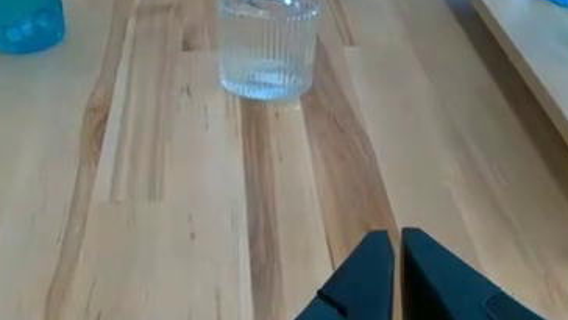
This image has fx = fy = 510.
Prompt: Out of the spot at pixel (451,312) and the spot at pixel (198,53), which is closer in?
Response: The spot at pixel (451,312)

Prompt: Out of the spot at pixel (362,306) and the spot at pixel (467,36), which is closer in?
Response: The spot at pixel (362,306)

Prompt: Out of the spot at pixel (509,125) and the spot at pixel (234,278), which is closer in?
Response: The spot at pixel (234,278)

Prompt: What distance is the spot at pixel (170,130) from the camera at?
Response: Roughly 35.1 centimetres

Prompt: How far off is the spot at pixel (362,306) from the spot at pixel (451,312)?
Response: Roughly 1.2 centimetres

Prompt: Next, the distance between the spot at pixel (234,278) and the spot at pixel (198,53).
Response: Roughly 20.9 centimetres

